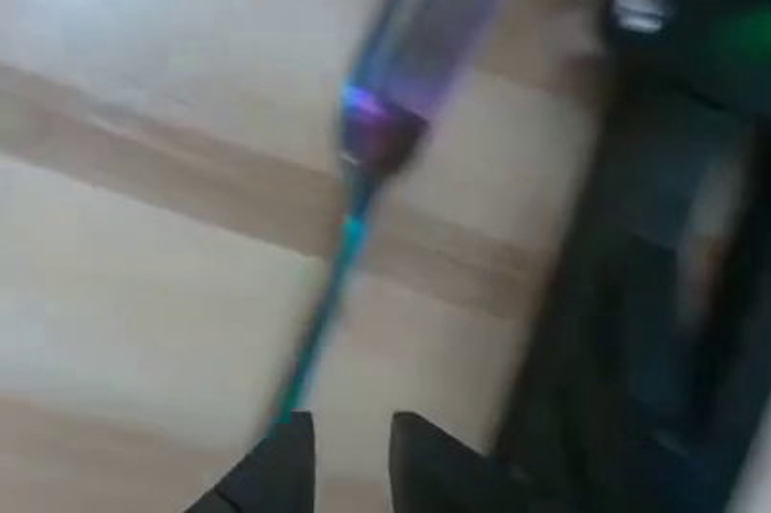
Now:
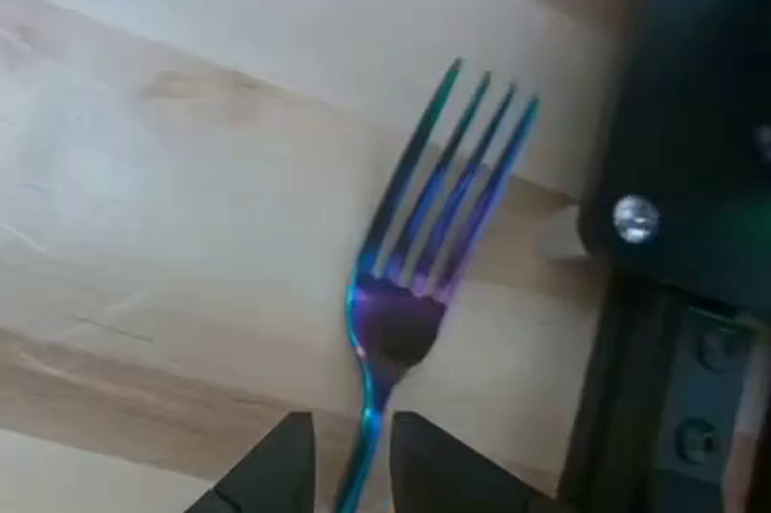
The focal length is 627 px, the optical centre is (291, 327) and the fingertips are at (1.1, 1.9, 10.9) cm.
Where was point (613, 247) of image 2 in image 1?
[616, 38]
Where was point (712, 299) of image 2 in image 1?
[699, 91]
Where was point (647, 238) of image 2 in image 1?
[648, 28]
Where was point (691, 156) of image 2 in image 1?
out of view
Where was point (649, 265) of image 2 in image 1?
[647, 54]
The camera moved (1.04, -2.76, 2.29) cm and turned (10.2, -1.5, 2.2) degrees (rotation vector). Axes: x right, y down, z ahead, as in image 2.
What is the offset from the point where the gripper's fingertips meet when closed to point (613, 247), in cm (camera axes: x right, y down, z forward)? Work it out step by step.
Match in image 1: (616, 38)
Lens distortion: small
Without the rotation = (616, 38) rotated by (-10.2, 1.5, -2.2) degrees = (607, 150)
Parallax in y = 150 - 247 = -97 px
Pixels from centre = 150 - 327 = -177 px
Depth = (focal length · move down - pixels from centre · move ahead) / parallax = (627 · (-2.76) - (-177) · 2.29) / (-97) = (-1730.52 - (-405.33)) / (-97) = -1325.19 / (-97) = 13.7 cm
Right of the camera = (x - centre x) · depth / focal length = (613 - 291) · 13.7 / 627 = 7.0 cm
Down from the camera = (y - centre y) · depth / focal length = (247 - 327) · 13.7 / 627 = -1.7 cm
From the fingertips = (right, down, depth) - fingertips = (7.0, -1.7, 13.7) - (1.1, 1.9, 10.9) = (5.9, -3.6, 2.8) cm
Between the fingers? no
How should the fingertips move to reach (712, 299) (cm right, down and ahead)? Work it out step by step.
Match in image 1: (699, 91)
Lens distortion: small
Without the rotation = (699, 91) rotated by (-10.2, 1.5, -2.2) degrees = (694, 194)
Parallax in y = 194 - 299 = -105 px
Pixels from centre = 194 - 327 = -133 px
Depth = (focal length · move down - pixels from centre · move ahead) / parallax = (627 · (-2.76) - (-133) · 2.29) / (-105) = (-1730.52 - (-304.57)) / (-105) = -1425.95 / (-105) = 13.6 cm
Right of the camera = (x - centre x) · depth / focal length = (712 - 291) · 13.6 / 627 = 9.1 cm
Down from the camera = (y - centre y) · depth / focal length = (299 - 327) · 13.6 / 627 = -0.6 cm
From the fingertips = (right, down, depth) - fingertips = (9.1, -0.6, 13.6) - (1.1, 1.9, 10.9) = (8.0, -2.5, 2.7) cm
Between the fingers? no
